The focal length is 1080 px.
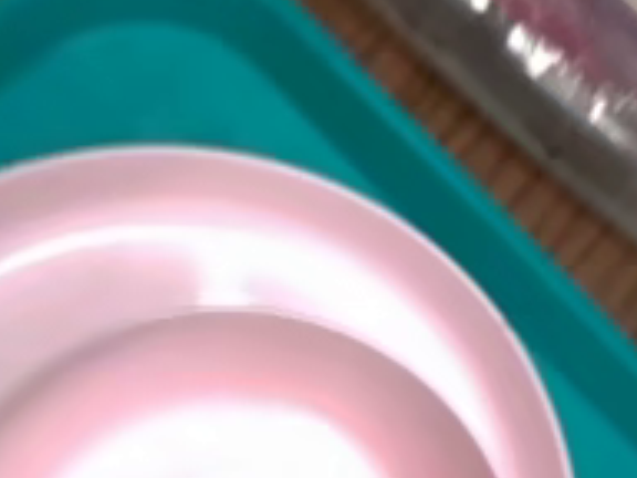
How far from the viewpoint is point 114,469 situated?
257 millimetres

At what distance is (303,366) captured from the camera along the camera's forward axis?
26.5cm

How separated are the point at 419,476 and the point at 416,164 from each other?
79 millimetres

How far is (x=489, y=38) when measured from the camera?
278 millimetres

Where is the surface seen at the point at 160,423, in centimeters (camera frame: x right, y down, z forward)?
(-3.5, 4.3, 26.1)

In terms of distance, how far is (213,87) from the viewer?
0.959 ft

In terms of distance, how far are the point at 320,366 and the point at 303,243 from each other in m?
0.03

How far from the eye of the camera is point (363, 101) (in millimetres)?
283

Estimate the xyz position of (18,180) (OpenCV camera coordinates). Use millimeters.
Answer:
(-64, -12, 258)

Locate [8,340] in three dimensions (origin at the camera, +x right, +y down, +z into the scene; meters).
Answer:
(-0.068, 0.024, 0.260)

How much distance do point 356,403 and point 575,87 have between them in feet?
0.31

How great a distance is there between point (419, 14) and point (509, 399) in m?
0.10

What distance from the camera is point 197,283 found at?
26.5cm

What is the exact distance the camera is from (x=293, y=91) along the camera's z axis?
0.958ft

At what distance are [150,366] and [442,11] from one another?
0.378 ft

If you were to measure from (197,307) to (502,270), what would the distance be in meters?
0.08

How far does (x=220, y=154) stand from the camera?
0.863 ft

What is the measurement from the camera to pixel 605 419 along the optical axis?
0.28 metres
